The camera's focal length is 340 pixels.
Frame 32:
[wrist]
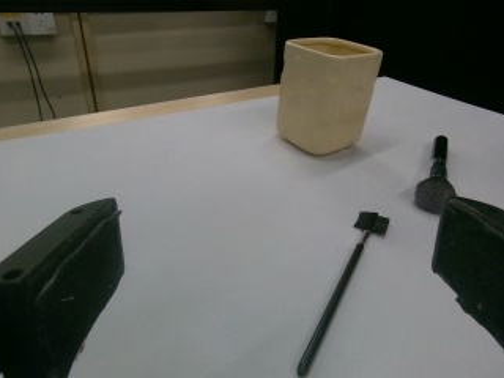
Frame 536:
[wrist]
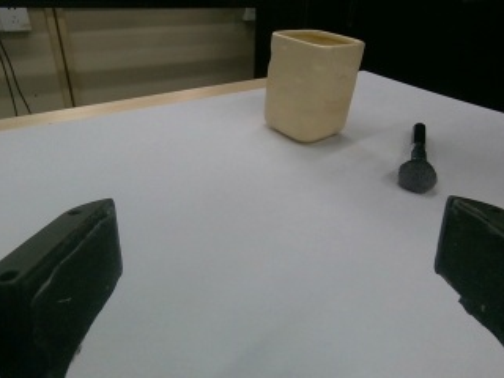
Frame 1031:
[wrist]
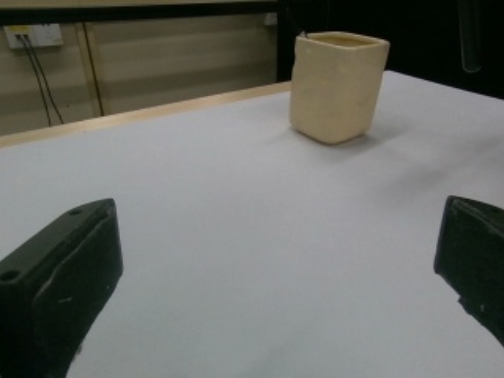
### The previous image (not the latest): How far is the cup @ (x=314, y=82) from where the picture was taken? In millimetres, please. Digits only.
349

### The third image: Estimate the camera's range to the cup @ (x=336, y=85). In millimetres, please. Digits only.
352

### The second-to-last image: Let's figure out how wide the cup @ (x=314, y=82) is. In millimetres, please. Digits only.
97

